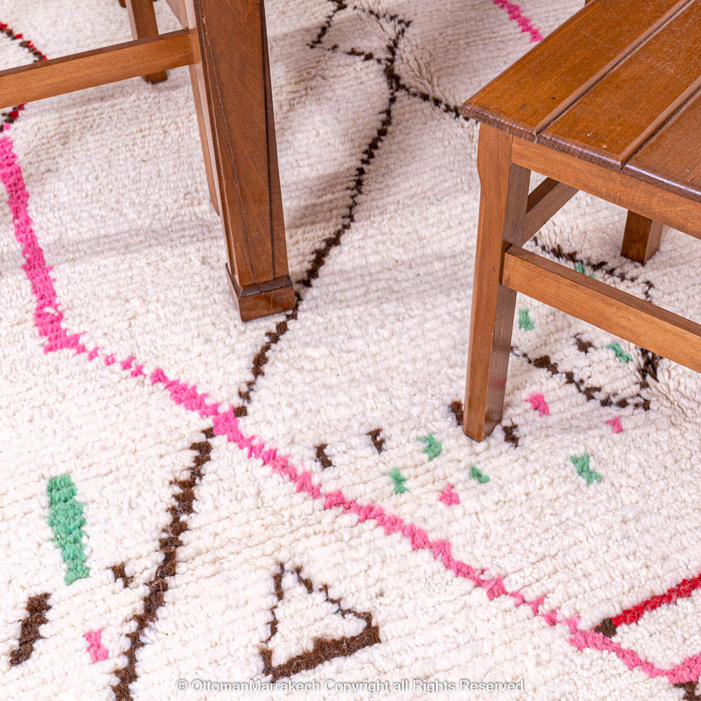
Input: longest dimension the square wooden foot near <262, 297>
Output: At its longest, the square wooden foot near <262, 297> measures roughly 0.3 feet.
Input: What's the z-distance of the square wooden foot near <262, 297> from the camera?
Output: Seen from the camera, the square wooden foot near <262, 297> lies at a depth of 5.9 feet.
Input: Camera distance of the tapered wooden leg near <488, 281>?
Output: From the viewpoint of this photo, the tapered wooden leg near <488, 281> is 4.9 feet away.
